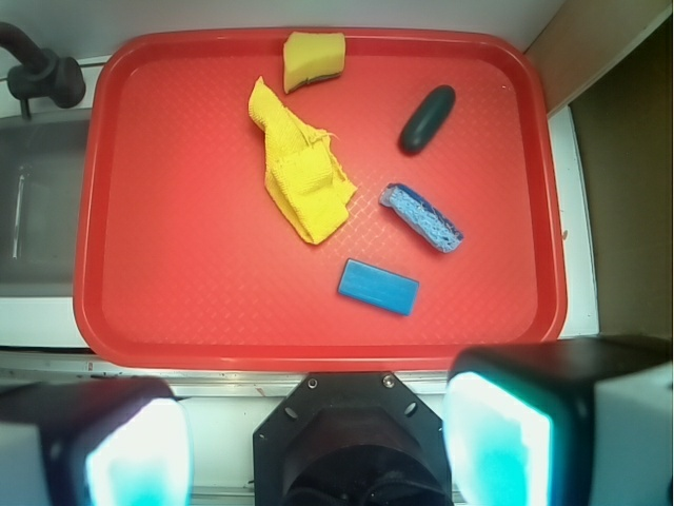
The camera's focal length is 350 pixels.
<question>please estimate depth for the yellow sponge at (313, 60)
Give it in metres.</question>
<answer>0.293 m</answer>
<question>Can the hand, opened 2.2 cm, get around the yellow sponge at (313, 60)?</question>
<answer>no</answer>
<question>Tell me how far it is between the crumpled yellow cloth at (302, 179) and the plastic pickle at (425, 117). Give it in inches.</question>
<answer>4.7 in</answer>
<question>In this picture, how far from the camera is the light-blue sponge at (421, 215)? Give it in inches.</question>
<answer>11.0 in</answer>
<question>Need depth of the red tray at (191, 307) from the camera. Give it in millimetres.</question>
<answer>285 mm</answer>
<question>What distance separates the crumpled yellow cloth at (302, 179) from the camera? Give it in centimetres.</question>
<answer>27.5 cm</answer>
